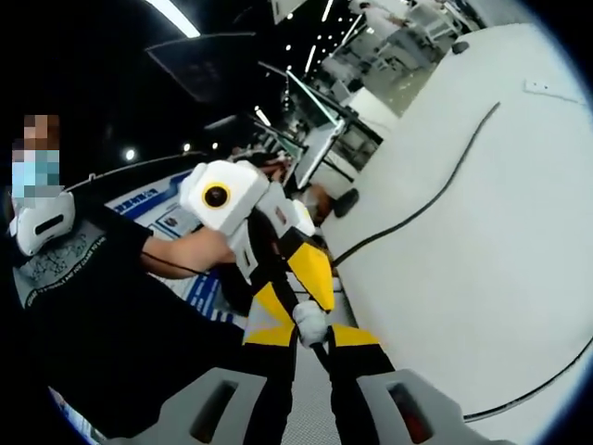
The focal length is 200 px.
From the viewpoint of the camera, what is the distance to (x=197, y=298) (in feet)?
4.650

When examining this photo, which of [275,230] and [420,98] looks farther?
[420,98]

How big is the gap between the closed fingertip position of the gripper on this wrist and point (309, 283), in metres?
0.026

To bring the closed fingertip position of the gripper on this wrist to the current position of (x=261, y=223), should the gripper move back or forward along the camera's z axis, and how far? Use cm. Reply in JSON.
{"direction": "forward", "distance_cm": 6.4}

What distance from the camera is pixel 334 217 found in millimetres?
612

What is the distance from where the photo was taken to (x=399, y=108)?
222.4 cm

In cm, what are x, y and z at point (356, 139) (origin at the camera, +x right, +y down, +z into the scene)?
(69.9, -125.0, 243.8)

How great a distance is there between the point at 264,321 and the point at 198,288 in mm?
1486

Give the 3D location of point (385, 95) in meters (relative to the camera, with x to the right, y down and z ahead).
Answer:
(1.571, -2.645, 2.929)

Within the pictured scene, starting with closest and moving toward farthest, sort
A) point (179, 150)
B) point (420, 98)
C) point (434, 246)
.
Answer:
point (434, 246) → point (420, 98) → point (179, 150)

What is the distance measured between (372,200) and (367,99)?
159.5 cm

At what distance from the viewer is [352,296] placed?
35.1 centimetres

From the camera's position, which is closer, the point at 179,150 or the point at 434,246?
the point at 434,246

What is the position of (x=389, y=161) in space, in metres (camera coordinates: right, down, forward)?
(0.230, -0.187, 0.479)

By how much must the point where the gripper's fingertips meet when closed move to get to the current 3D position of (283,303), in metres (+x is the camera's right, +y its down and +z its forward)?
(-0.021, -0.006, 0.016)

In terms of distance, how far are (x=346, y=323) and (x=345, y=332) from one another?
269 mm

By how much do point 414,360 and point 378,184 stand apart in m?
0.418

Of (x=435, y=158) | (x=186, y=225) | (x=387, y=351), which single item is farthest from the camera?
(x=186, y=225)

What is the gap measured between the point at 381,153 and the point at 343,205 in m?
0.212

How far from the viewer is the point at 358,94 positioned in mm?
1480

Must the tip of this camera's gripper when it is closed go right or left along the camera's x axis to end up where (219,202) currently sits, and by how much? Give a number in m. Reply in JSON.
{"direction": "left", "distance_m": 0.083}

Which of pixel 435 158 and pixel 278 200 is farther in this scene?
pixel 435 158

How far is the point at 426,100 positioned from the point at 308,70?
4.900m

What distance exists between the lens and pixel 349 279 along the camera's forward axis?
38.6 cm

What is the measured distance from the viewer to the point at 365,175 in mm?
569

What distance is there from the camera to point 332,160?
182.1 centimetres

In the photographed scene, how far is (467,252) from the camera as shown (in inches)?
7.38
